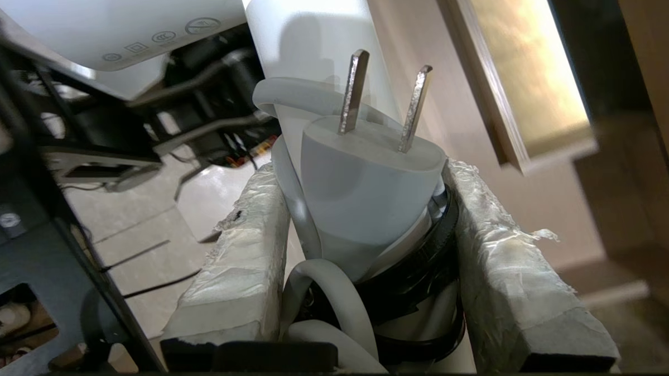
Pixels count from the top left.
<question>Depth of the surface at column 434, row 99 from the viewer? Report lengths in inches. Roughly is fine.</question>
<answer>roughly 26 in</answer>
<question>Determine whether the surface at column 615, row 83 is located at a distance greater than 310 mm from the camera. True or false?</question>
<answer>true</answer>
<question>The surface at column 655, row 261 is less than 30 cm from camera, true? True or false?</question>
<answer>false</answer>
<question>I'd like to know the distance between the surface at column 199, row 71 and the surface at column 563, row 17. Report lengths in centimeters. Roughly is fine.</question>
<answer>roughly 71 cm</answer>
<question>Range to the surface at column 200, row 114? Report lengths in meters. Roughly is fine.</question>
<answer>roughly 0.82 m</answer>
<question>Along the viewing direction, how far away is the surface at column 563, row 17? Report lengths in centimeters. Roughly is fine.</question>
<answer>roughly 61 cm</answer>
